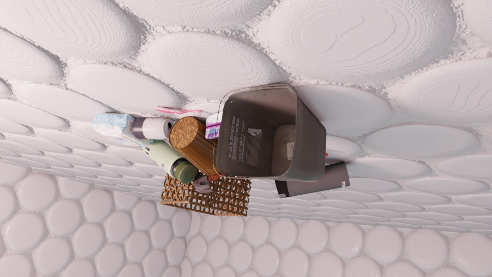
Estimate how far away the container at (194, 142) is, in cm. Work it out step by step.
Opposite edges: (170, 129), (220, 172)
True size across the line of sight ≈ 19.1 cm
Size in the image = √((220 − 170)² + (172 − 129)²) = 66 px
Focal length ≈ 350 px
Depth = focal length × true size ÷ size in the image = 350 × 19.1 ÷ 66 = 101.3 cm
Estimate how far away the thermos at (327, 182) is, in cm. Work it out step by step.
Opposite edges: (276, 187), (348, 173)
True size across the line of sight ≈ 24.8 cm
Size in the image = √((348 − 276)² + (187 − 173)²) = 73 px
Depth = focal length × true size ÷ size in the image = 350 × 24.8 ÷ 73 = 118.9 cm
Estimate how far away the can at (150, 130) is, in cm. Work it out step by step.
Opposite edges: (131, 127), (171, 129)
True size across the line of sight ≈ 11.5 cm
Size in the image = √((171 − 131)² + (129 − 127)²) = 40 px
Depth = focal length × true size ÷ size in the image = 350 × 11.5 ÷ 40 = 100.6 cm
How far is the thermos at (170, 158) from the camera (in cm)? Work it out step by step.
Opposite edges: (149, 143), (193, 180)
True size across the line of sight ≈ 18.7 cm
Size in the image = √((193 − 149)² + (180 − 143)²) = 57 px
Depth = focal length × true size ÷ size in the image = 350 × 18.7 ÷ 57 = 114.8 cm
